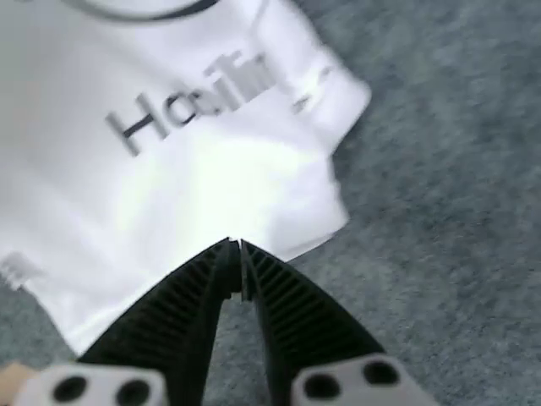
Q1. I need to know which is nearer the camera, the spot at pixel (202, 24) or the spot at pixel (514, 167).
A1. spot at pixel (202, 24)

Q2. Is the spot at pixel (419, 256) or is the spot at pixel (326, 61) the farther one from the camera?
A2. spot at pixel (419, 256)

Q3. depth of the spot at pixel (395, 30)
In centimetres, please. A rough figure will do.
A3. 17

Q4. what depth is the spot at pixel (317, 206) at
In centimetres, please. A rough figure will do.
A4. 18

